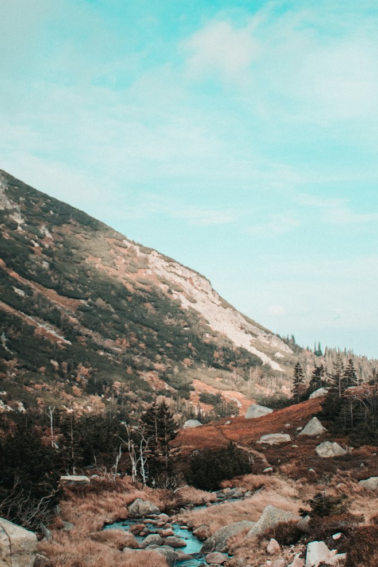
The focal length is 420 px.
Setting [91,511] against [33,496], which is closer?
[33,496]

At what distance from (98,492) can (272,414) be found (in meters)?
45.9

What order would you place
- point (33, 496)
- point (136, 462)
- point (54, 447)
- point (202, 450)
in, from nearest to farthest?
1. point (33, 496)
2. point (54, 447)
3. point (136, 462)
4. point (202, 450)

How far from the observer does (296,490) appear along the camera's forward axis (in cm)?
3137

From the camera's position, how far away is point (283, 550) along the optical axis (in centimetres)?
1640

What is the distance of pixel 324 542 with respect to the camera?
1447cm

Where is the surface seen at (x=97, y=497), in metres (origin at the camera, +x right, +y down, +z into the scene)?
(-6.52, 15.45, 29.51)

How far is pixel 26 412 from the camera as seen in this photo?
5885 cm

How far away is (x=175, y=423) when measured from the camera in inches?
1676

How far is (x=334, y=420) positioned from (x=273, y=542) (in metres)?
39.8

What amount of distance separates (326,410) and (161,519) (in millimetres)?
34755

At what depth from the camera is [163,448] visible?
41.8 metres

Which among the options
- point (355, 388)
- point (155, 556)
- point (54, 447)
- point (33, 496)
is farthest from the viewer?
point (355, 388)

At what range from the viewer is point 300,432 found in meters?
53.3

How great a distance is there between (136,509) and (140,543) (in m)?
8.39

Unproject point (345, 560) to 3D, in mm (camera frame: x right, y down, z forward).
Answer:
(4539, 8123, 11835)

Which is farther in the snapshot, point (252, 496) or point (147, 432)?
point (147, 432)

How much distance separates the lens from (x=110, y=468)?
138 feet

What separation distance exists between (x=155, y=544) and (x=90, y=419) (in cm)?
3872

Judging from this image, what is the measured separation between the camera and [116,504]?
92.7 ft

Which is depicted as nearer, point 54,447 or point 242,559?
point 242,559

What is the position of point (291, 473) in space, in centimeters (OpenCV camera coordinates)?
(921, 1723, 3698)

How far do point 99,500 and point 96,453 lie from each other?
52.4 ft
